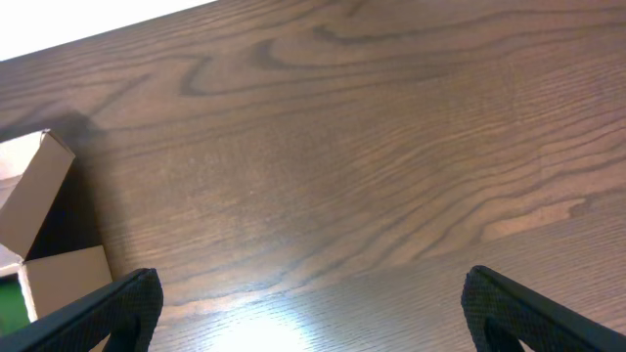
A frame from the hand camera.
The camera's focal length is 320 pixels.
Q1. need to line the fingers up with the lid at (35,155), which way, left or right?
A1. left

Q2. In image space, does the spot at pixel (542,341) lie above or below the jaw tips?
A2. below

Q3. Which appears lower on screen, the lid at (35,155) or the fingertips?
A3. the fingertips

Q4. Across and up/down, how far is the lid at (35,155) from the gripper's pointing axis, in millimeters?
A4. left by 271 mm, down by 40 mm

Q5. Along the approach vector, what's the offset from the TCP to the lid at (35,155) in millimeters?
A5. 214 mm

